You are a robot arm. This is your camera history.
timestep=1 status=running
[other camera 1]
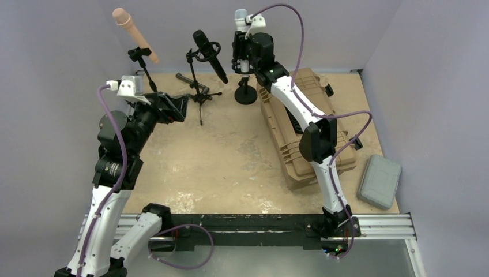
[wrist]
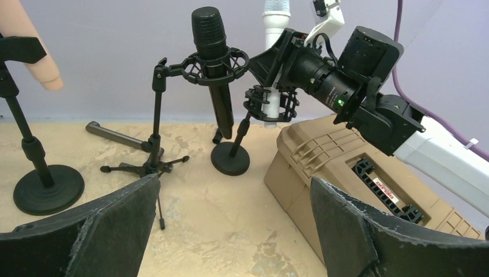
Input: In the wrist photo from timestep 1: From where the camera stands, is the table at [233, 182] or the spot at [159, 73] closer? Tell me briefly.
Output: The spot at [159, 73].
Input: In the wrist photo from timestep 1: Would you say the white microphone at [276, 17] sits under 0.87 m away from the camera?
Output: Yes
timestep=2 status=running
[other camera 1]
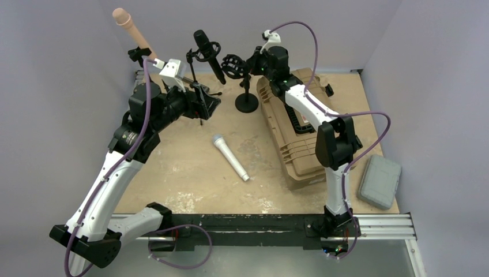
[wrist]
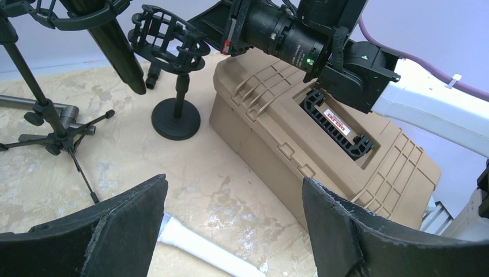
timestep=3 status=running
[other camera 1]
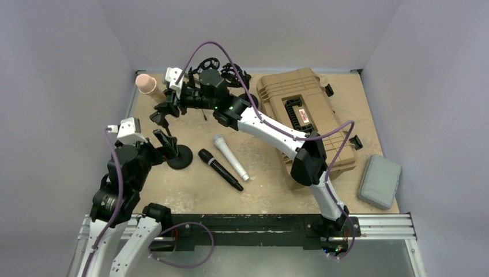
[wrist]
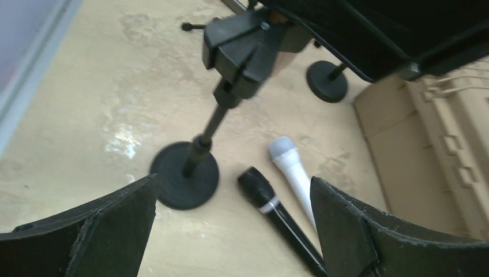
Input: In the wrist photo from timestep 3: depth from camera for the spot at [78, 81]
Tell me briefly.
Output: Roughly 0.396 m.
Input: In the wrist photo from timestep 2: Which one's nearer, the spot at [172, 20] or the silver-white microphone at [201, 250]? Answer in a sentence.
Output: The spot at [172, 20] is closer.
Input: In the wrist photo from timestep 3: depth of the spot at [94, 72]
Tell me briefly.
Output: 0.411 m.
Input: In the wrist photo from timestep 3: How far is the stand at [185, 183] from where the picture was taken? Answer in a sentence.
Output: I'd estimate 0.383 m.
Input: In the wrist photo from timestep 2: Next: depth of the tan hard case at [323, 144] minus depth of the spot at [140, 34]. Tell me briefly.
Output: 0.084 m behind.
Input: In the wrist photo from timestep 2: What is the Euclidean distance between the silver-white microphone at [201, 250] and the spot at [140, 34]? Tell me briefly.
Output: Estimated: 0.355 m.
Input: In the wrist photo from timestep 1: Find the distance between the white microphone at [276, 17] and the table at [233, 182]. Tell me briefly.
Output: Best guess: 0.397 m.
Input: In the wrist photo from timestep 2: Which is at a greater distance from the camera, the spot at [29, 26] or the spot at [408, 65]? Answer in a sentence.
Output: It's the spot at [29, 26].
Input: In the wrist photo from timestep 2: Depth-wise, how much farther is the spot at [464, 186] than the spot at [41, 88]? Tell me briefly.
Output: About 0.162 m further away.
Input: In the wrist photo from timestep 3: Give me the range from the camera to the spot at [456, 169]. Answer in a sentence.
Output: I'd estimate 0.359 m.
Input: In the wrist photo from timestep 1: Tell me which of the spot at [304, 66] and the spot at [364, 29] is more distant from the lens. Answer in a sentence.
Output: I think the spot at [304, 66].
